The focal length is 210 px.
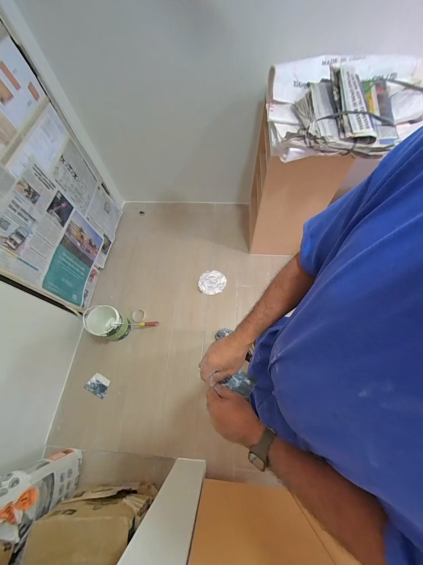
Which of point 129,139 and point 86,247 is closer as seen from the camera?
point 129,139

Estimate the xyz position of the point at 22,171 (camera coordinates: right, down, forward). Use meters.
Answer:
(-0.847, -0.496, 0.952)

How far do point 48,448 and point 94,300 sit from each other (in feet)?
2.666

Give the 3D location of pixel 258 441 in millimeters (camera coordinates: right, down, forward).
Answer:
(75, 253, 340)

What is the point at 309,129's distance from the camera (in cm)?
82.0

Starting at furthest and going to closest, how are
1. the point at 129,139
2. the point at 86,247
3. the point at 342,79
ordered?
the point at 86,247
the point at 129,139
the point at 342,79

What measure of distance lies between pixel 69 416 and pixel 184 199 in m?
1.683

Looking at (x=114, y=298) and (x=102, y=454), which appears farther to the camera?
(x=114, y=298)

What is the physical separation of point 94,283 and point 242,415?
142.1cm

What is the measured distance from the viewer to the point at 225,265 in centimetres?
162.4

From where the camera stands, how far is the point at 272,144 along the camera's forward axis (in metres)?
0.896

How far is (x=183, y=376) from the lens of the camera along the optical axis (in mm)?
1223

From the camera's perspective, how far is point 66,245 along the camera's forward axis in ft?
4.065

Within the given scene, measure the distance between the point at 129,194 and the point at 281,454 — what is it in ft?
6.087

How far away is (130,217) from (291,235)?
1.279m

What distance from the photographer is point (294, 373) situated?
307 mm

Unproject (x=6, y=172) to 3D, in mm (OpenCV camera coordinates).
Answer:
(-854, -455, 885)

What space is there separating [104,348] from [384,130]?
5.735 ft

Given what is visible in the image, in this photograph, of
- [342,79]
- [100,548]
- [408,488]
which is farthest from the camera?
[342,79]

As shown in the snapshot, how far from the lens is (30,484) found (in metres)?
0.860

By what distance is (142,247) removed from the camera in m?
1.676

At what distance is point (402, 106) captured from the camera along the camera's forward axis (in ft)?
2.798

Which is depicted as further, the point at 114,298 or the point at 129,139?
the point at 114,298
